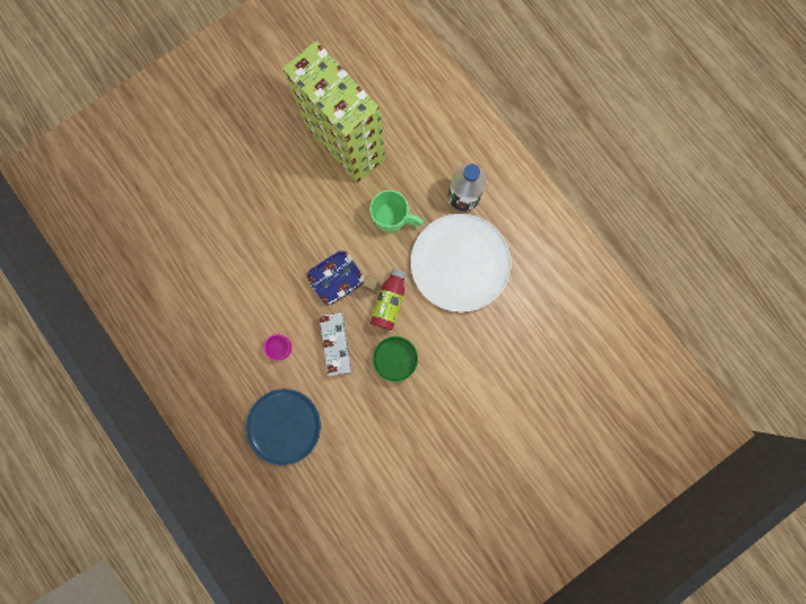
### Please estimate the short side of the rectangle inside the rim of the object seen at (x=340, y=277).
7.6 cm

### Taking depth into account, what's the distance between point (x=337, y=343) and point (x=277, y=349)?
12.7 cm

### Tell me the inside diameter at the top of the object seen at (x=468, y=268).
20.2 cm

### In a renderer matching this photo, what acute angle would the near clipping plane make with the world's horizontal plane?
7 degrees

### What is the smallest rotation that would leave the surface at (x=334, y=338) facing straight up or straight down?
0 degrees

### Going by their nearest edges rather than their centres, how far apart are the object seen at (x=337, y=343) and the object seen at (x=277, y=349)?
6.7 cm

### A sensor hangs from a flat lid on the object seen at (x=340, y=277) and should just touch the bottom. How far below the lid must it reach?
1.3 cm

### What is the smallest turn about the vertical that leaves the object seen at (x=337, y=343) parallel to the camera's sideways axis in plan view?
80 degrees

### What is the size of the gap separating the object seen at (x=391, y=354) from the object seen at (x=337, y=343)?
4.6 cm

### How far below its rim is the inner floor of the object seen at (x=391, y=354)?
2.8 cm

